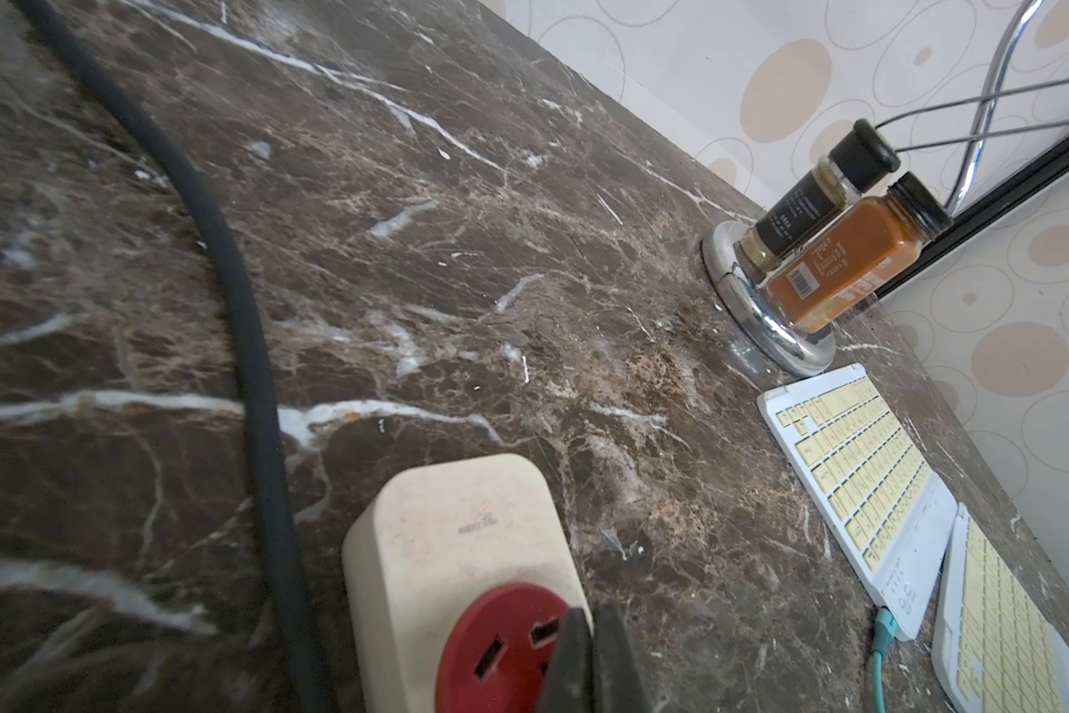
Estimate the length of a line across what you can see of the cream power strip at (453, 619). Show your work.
Real size ≈ 5.2 cm
Edge pixels: (354, 636), (585, 598)
Apparent size = √((585 − 354)² + (636 − 598)²) = 234 px
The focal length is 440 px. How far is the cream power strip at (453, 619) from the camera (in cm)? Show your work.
Depth = focal length × real size ÷ apparent size = 440 × 5.2 ÷ 234 = 9.8 cm
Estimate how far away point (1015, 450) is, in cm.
63.3
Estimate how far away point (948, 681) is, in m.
0.244
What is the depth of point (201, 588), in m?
0.092
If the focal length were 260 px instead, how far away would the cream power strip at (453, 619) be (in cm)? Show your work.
Depth = focal length × real size ÷ apparent size = 260 × 5.2 ÷ 234 = 5.8 cm
